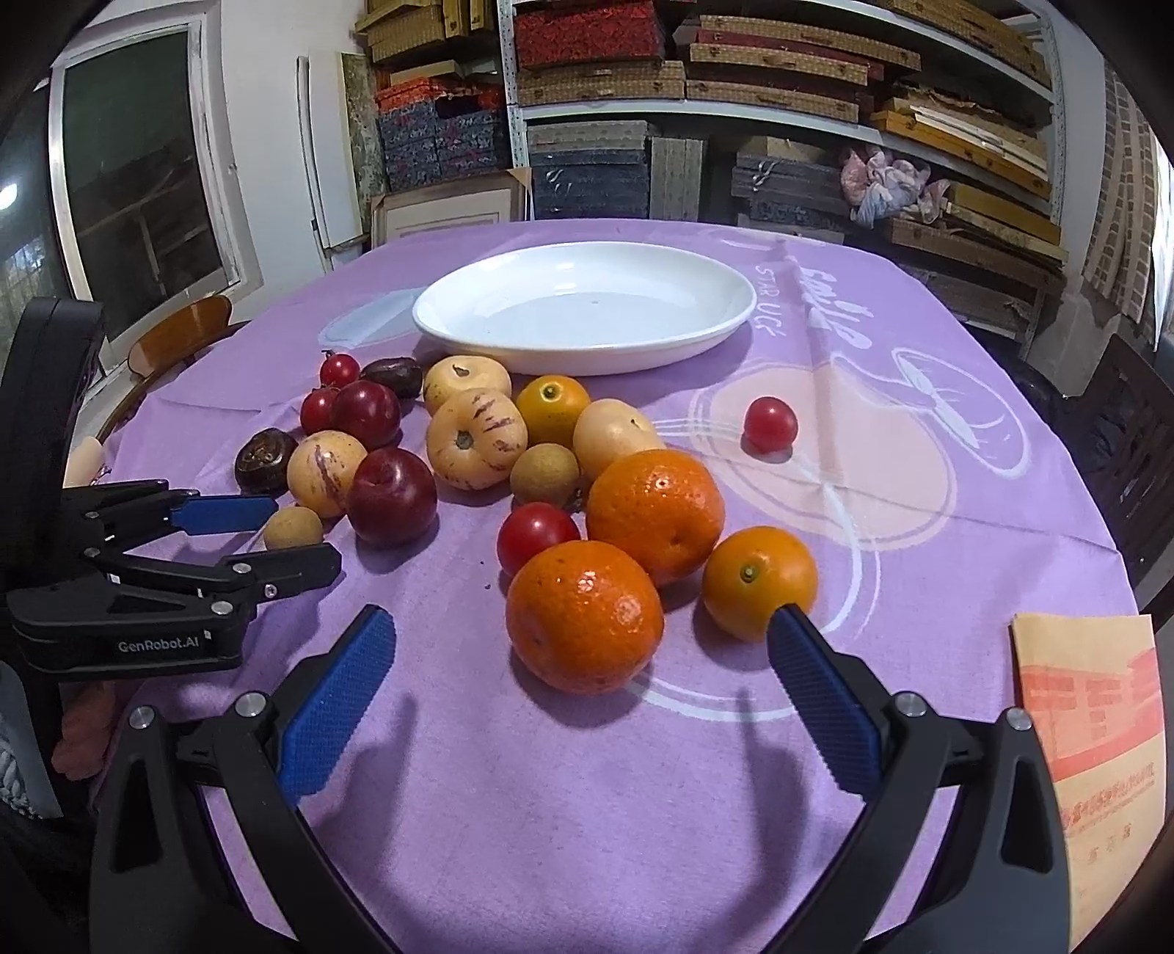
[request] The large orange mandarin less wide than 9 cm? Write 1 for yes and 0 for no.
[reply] 1
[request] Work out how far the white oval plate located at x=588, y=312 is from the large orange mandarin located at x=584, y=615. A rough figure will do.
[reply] It comes to 28 cm.
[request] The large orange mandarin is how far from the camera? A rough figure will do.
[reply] The camera is 11 cm from the large orange mandarin.
